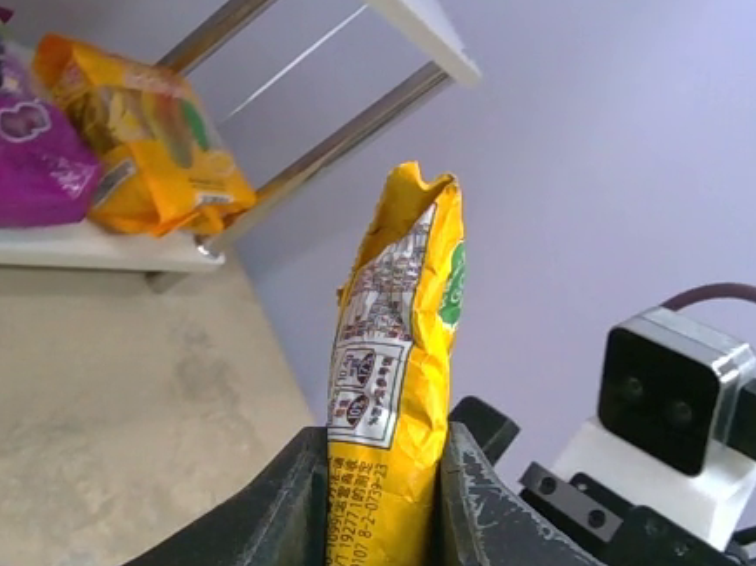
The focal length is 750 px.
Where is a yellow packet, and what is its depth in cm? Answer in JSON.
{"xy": [401, 293], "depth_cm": 12.4}
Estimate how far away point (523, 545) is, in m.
0.09
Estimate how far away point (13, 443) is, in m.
0.48
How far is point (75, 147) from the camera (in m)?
0.48
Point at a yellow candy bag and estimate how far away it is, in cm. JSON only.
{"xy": [171, 185], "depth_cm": 53.4}
